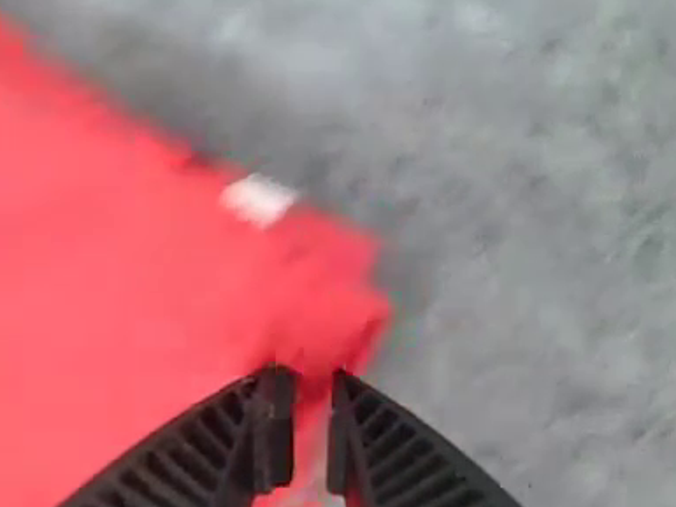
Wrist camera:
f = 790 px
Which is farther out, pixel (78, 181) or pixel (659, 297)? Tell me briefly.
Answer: Pixel (659, 297) is farther.
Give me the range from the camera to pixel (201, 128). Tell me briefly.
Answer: Estimated at 155 mm.
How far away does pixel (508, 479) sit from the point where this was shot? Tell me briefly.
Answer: About 175 mm.
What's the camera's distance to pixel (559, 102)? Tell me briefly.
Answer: Pixel (559, 102) sits about 157 mm away.
